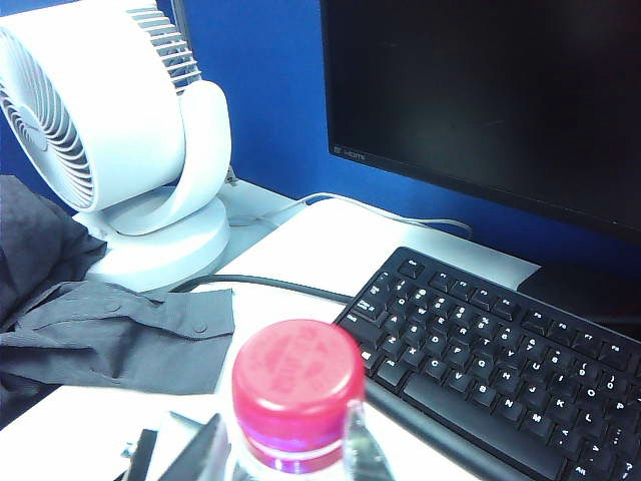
The camera is separated from pixel [153, 44] by 44 centimetres.
Measured from the camera, pixel [349, 37] is 34 centimetres away.
Pixel [321, 108] sits deeper in the scene than pixel [139, 412], by 22 centimetres.
From the camera, pixel [91, 283] is more distant than pixel [392, 103] by 7 centimetres.
The image puts pixel [67, 244] at a depth of 47 centimetres.
The distance from pixel [139, 412] to pixel [349, 37] is 33 centimetres.
A straight line from pixel [67, 244] to pixel [153, 44] would be 22 centimetres long.
